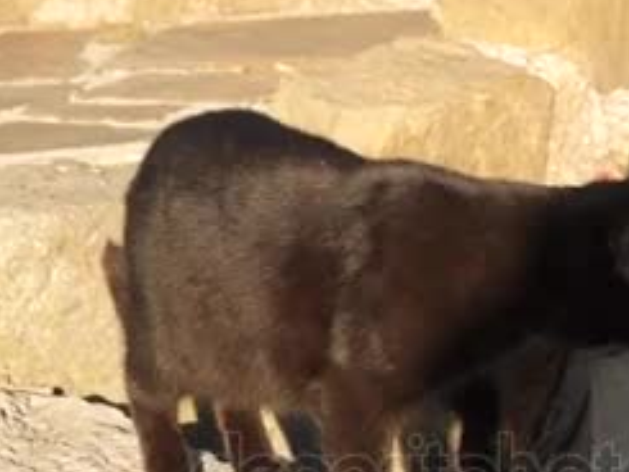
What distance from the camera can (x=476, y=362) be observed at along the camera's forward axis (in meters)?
3.87

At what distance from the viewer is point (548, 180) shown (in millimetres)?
5297

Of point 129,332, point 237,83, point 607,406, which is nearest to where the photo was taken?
point 607,406

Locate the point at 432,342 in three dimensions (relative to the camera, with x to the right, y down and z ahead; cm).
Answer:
(20, 18, 381)

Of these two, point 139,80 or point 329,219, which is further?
point 139,80

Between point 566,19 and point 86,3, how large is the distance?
1676 millimetres

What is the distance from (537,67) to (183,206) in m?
1.52

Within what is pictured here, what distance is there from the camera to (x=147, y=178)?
428 cm

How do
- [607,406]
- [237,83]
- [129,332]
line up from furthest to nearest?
[237,83], [129,332], [607,406]

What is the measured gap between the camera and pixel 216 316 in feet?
13.5

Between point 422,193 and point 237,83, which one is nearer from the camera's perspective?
point 422,193

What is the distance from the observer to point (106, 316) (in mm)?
4753

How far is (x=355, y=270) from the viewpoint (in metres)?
3.88

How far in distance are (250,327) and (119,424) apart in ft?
1.87

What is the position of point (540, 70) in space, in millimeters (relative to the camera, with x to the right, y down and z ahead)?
(545, -400, 5421)

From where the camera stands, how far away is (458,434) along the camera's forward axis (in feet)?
15.1

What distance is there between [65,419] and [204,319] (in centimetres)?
48

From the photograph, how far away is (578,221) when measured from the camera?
12.7 ft

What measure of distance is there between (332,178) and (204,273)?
31cm

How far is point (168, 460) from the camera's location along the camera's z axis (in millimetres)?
4194

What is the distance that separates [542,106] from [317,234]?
1.47 meters

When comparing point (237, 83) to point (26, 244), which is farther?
point (237, 83)

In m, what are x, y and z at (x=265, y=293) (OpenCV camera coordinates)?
(-0.09, 0.10, 4.03)
